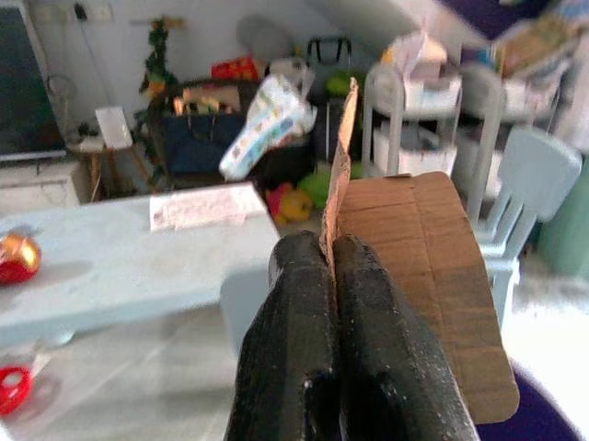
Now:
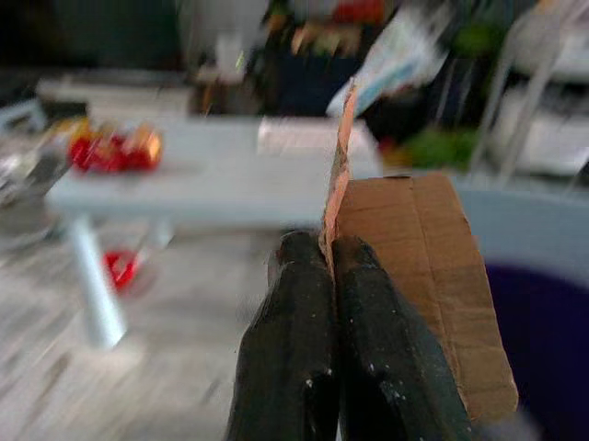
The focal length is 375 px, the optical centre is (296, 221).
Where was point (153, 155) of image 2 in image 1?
[30, 261]
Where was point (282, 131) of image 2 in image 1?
[174, 205]
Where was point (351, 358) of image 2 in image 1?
on the gripper
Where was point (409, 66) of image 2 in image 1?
[288, 120]
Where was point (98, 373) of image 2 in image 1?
out of view
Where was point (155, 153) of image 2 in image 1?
[33, 258]
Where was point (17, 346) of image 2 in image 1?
out of view
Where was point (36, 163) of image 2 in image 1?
out of view
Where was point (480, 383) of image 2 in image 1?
on the gripper
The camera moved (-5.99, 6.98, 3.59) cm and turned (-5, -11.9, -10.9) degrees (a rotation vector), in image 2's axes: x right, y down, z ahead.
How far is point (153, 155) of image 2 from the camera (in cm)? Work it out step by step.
Match in image 1: (30, 261)
Lens distortion: small
Corrected for the turn = (30, 261) rotated by (5, 11.9, 10.9) degrees = (134, 187)
Parallax in y = 187 - 155 = 32 px
Pixels from centre = 187 - 221 = -34 px
Depth = (focal length · move down - pixels from centre · move ahead) / parallax = (375 · 6.98 - (-34) · 3.59) / 32 = (2617.5 - (-122.06)) / 32 = 2739.56 / 32 = 85.6 cm
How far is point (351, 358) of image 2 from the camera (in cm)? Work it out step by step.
Match in image 1: it moves with the camera, so can't triangulate
Depth ≈ 6.0 cm
